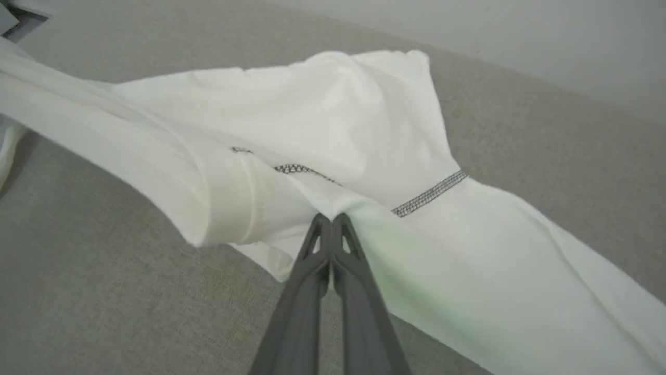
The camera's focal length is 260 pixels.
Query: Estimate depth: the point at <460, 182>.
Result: Around 21.5 cm.
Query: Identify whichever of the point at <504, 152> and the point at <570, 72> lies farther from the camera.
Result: The farther one is the point at <570, 72>.
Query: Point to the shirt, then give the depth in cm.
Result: <322, 120>, 23.3 cm
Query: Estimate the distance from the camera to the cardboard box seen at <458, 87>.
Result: I can't spot any cardboard box.
